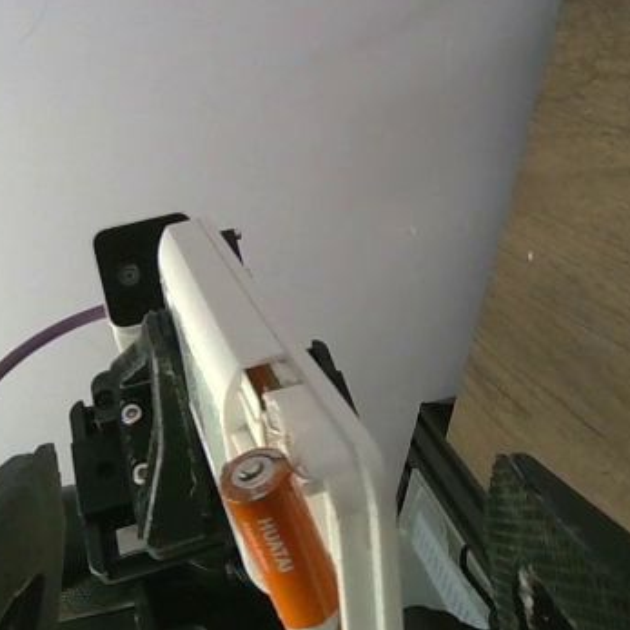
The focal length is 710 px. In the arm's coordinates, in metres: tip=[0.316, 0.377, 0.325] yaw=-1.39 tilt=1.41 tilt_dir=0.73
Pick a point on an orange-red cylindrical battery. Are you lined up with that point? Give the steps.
Orange-red cylindrical battery: at (267, 507)
Spot straight below the gripper: (313, 496)
Gap right in the image ≈ -0.005 m
Gap up in the image ≈ -0.001 m
Image right, in the arm's axes = (cos(yaw), sin(yaw)) = (cos(-1.39), sin(-1.39)) = (0.180, -0.984)
Image up, in the arm's axes = (-sin(yaw), cos(yaw)) = (0.984, 0.180)
Move = gap right * image right + gap up * image up = -0.005 * (0.180, -0.984) + (-0.001) * (0.984, 0.180) = (-0.002, 0.005) m
New position = tip + move = (0.316, 0.377) + (-0.002, 0.005) = (0.314, 0.382) m
Distance to move = sqrt((-0.002)^2 + 0.005^2) = 0.005 m
Lined up (within 0.02 m)? 0.005 < 0.02, so yes
